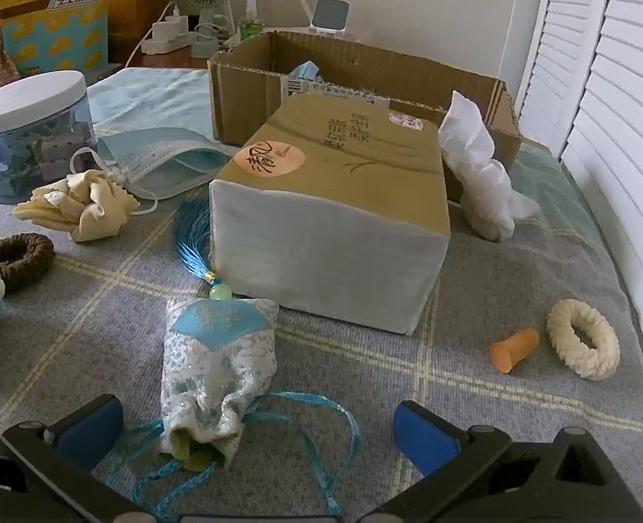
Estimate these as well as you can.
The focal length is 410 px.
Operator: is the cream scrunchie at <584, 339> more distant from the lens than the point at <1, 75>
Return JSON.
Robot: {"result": false}
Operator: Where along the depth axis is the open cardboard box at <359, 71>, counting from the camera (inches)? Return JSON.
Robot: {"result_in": 14.7}
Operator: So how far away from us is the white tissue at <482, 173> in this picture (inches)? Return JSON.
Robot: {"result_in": 9.2}
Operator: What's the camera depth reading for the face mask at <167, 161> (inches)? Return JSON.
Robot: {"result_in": 9.1}
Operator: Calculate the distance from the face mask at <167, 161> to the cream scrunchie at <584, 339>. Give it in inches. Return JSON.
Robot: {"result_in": 10.1}
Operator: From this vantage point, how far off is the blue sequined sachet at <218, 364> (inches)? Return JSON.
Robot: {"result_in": 5.3}
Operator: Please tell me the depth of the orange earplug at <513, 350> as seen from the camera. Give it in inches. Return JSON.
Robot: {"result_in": 6.8}
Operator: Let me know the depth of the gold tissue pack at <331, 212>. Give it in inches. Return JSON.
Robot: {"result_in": 6.1}
